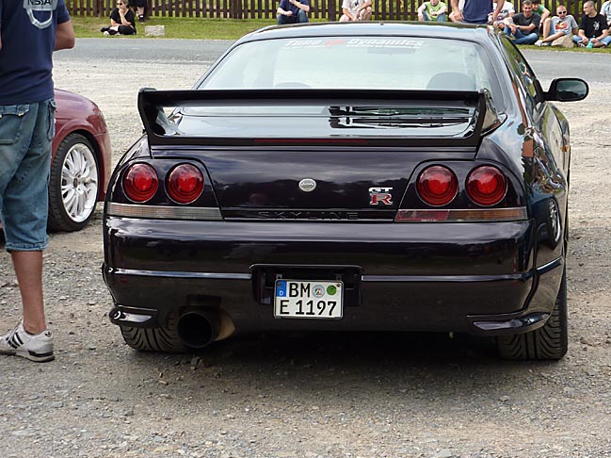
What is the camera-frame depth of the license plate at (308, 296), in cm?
548.0
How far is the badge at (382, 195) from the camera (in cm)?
549.0
